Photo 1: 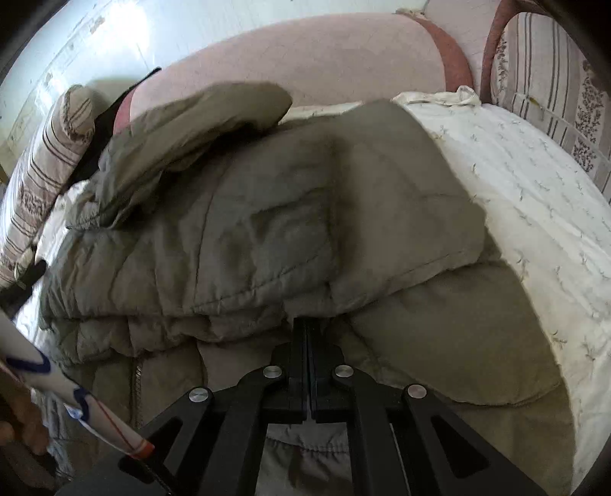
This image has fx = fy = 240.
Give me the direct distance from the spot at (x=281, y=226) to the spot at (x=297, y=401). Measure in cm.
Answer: 7.6
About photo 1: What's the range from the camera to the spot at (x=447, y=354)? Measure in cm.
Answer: 8.9
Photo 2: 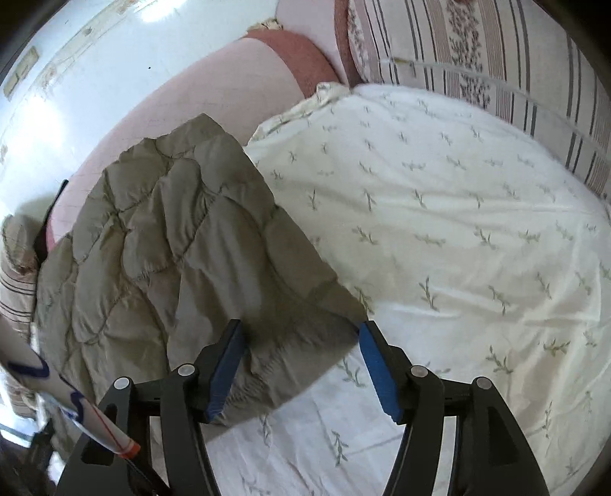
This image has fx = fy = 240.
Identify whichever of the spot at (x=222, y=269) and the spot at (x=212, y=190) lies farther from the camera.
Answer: spot at (x=212, y=190)
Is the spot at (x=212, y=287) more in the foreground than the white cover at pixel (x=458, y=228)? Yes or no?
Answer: yes
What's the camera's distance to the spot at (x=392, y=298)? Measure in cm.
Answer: 15.4
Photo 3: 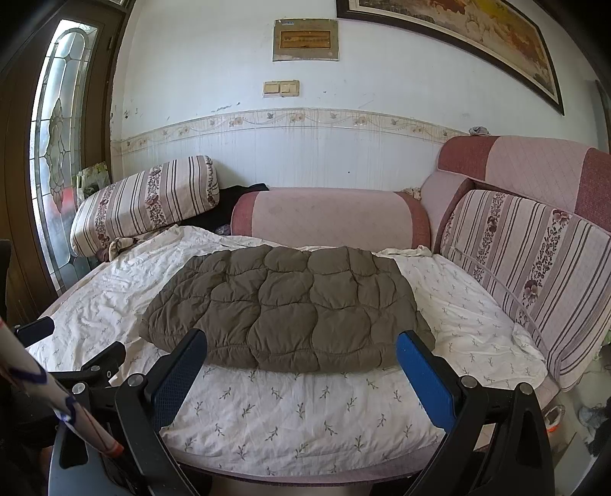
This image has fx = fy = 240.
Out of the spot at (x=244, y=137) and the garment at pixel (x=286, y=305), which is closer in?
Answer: garment at pixel (x=286, y=305)
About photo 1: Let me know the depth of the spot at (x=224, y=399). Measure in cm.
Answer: 6.3
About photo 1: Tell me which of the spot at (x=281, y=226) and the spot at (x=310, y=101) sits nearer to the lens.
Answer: spot at (x=281, y=226)
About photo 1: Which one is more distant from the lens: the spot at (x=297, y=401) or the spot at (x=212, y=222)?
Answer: spot at (x=212, y=222)
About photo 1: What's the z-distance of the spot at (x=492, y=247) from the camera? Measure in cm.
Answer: 12.4
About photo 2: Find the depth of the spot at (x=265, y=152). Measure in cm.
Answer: 32.3
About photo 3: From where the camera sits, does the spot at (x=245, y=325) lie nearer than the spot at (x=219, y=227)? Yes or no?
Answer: yes
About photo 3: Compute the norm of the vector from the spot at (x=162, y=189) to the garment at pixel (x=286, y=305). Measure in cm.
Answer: 77.0
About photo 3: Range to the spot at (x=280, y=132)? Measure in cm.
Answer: 100.2
